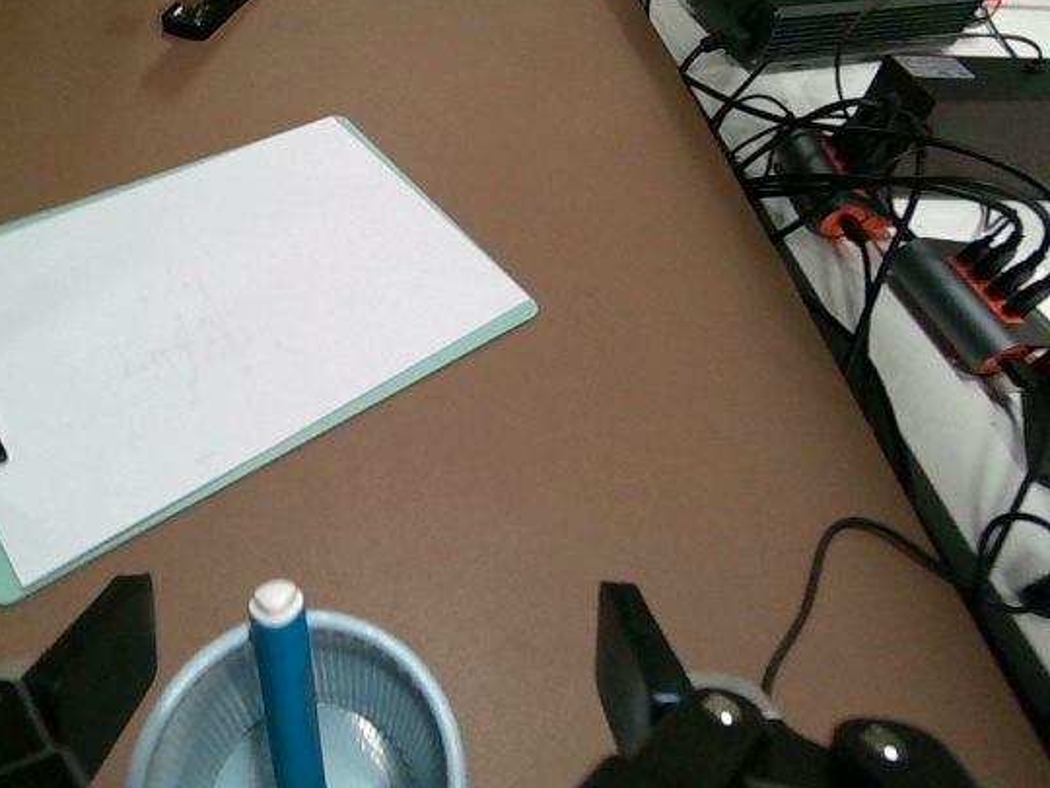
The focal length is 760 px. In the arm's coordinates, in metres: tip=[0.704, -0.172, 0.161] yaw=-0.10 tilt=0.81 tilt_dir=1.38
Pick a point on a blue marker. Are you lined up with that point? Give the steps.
Blue marker: pixel (279, 681)
Going straight down, the gripper lands at: (367, 730)
Gap right in the image ≈ -0.026 m
Gap up in the image ≈ -0.001 m
Image right, in the arm's axes = (cos(yaw), sin(yaw)) = (cos(-0.10), sin(-0.10)) = (0.995, -0.100)
Image up, in the arm's axes = (-sin(yaw), cos(yaw)) = (0.100, 0.995)
Move = gap right × image right + gap up × image up = -0.026 × (0.995, -0.100) + (-0.001) × (0.100, 0.995) = (-0.026, 0.002) m
Target = tip + move = (0.704, -0.172) + (-0.026, 0.002) = (0.678, -0.170) m
Distance to move = √((-0.026)² + 0.002²) = 0.026 m
Lined up (within 0.02 m)? 0.026 ≥ 0.02, so no
